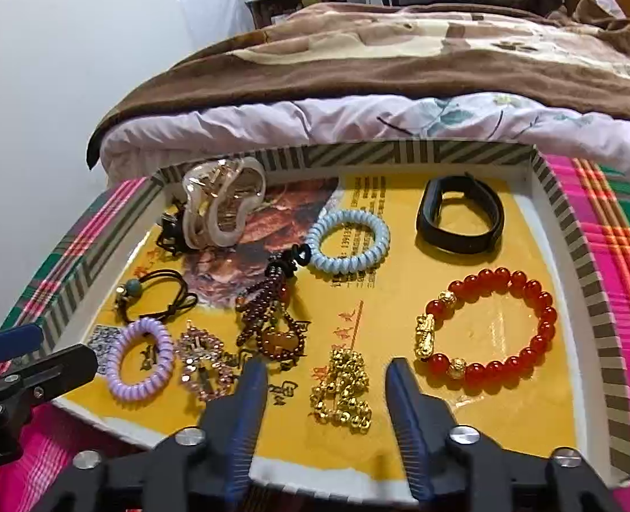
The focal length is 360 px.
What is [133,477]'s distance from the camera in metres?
0.063

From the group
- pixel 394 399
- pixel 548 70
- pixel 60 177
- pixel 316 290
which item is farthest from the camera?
pixel 60 177

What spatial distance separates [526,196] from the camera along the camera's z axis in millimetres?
225

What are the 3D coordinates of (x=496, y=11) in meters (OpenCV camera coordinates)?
(0.872, -1.224, 1.279)

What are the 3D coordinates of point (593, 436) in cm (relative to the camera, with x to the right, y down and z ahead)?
(11.9, 7.5, 10.2)

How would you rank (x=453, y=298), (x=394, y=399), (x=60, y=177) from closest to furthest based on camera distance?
(x=394, y=399)
(x=453, y=298)
(x=60, y=177)

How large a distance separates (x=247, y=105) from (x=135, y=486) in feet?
2.149

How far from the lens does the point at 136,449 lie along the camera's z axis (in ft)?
0.494

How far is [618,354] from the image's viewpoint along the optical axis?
10.0cm

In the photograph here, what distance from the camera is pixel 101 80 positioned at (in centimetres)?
121.5

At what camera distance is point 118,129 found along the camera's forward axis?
678 millimetres

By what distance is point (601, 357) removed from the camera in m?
0.113

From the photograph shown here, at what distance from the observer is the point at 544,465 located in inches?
2.47

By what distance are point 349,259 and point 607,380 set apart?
149 mm

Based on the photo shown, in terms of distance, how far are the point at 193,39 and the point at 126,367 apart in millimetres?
2063

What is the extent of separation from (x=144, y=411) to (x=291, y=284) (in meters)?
0.113

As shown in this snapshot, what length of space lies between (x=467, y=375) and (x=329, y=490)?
0.255ft

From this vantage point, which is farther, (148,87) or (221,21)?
(221,21)

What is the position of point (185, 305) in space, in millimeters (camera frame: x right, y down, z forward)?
(-81, 30, 211)

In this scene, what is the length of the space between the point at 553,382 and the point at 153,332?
0.721 feet

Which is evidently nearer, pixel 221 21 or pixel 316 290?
pixel 316 290

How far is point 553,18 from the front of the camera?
3.910 ft

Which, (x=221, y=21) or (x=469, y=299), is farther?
(x=221, y=21)
